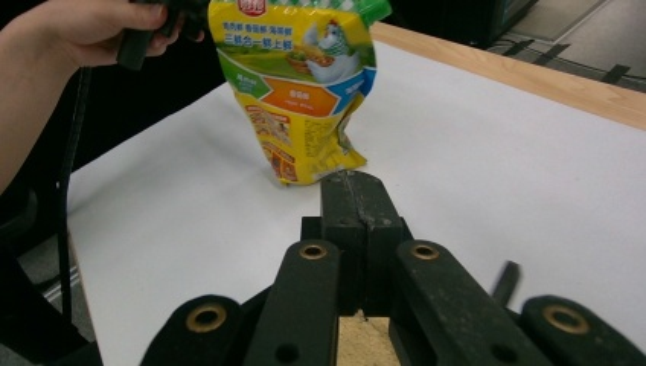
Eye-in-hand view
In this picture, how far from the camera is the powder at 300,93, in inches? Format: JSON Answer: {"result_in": 10.7}
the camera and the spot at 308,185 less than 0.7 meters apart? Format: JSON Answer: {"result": true}
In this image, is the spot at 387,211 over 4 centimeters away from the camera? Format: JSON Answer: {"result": true}
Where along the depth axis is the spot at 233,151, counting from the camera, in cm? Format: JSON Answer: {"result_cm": 42.7}
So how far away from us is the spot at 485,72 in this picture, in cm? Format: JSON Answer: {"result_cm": 45.0}
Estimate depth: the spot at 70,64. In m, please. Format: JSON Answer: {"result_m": 0.336}
